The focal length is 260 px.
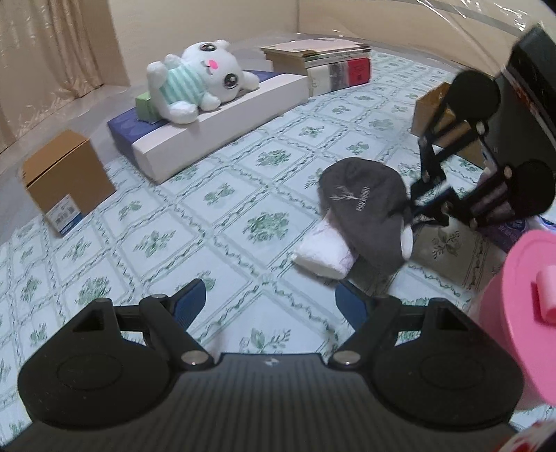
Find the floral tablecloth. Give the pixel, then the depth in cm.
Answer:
[209, 223], 29.0 cm

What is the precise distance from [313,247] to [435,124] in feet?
0.488

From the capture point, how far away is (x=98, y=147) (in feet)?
1.603

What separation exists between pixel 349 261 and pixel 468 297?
0.432ft

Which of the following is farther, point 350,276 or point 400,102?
point 400,102

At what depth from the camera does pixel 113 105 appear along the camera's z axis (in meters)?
0.750

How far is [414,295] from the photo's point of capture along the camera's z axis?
203mm

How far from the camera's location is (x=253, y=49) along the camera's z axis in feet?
3.507

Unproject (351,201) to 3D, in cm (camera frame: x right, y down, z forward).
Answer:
(7.3, -1.7, 22.7)

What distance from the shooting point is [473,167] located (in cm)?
31.6

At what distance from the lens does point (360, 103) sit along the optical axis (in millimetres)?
480

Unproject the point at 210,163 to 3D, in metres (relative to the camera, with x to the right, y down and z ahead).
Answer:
(-0.091, -0.083, 0.373)

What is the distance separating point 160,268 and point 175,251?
0.025 metres

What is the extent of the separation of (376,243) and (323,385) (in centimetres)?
16.0

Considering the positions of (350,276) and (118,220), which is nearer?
(350,276)

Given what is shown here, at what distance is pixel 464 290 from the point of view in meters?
0.194

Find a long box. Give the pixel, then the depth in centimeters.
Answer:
(222, 122), 38.3 centimeters

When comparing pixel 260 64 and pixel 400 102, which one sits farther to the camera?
pixel 260 64

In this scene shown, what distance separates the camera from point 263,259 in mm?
248
